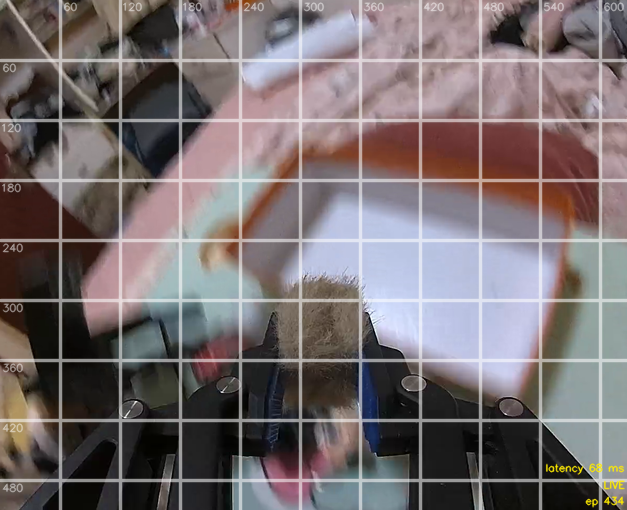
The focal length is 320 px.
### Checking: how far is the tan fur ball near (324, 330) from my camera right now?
I'd say 4 inches.

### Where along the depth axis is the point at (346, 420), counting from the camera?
Depth: 7 inches.

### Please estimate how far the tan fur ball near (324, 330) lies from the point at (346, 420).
It's about 4 inches.

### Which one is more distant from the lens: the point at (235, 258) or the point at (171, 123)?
That would be the point at (171, 123).

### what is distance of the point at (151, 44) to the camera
Roughly 59 inches from the viewpoint.

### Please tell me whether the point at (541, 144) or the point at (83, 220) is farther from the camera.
The point at (83, 220) is the more distant one.

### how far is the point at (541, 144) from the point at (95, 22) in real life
102 inches or so.

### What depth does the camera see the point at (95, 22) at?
Depth: 56 inches.

